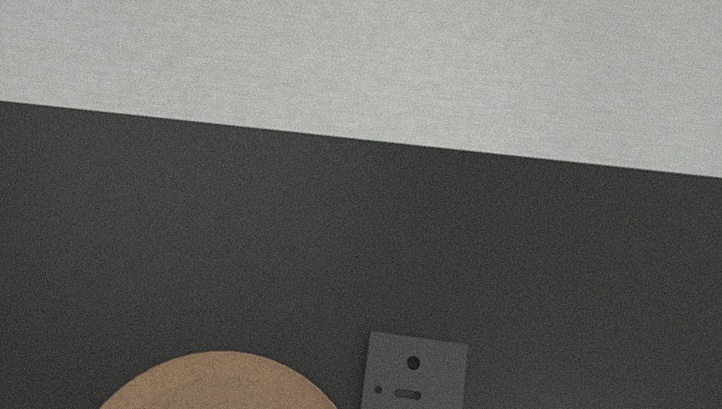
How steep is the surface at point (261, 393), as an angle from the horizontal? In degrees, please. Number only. 0
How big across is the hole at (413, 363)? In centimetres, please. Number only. 1
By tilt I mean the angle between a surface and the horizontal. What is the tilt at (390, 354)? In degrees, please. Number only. 0
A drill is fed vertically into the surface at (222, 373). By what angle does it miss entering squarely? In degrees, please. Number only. 20
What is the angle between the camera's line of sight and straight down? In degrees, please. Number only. 17
